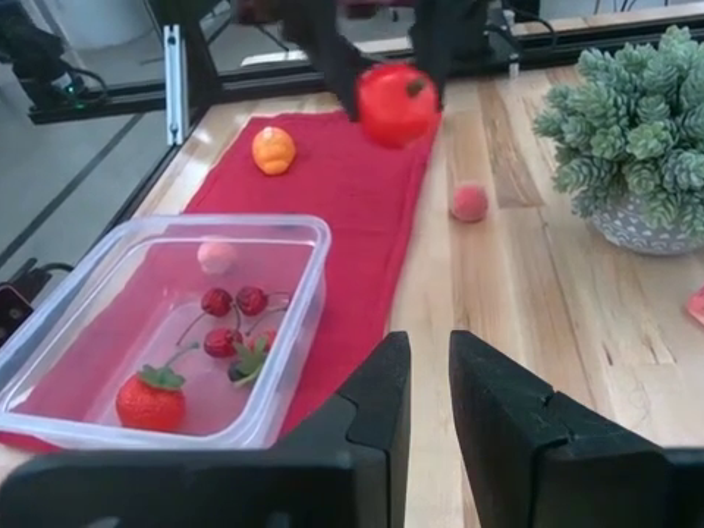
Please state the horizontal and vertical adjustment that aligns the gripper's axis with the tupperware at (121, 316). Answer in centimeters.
left by 20; down by 10
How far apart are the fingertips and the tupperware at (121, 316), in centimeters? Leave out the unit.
30
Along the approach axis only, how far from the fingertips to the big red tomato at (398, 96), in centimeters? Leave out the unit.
22
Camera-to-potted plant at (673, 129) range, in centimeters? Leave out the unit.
26
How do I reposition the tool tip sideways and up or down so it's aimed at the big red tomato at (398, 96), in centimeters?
left by 0; up by 5
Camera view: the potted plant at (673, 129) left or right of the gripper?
right
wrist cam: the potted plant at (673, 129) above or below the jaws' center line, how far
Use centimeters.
up by 3
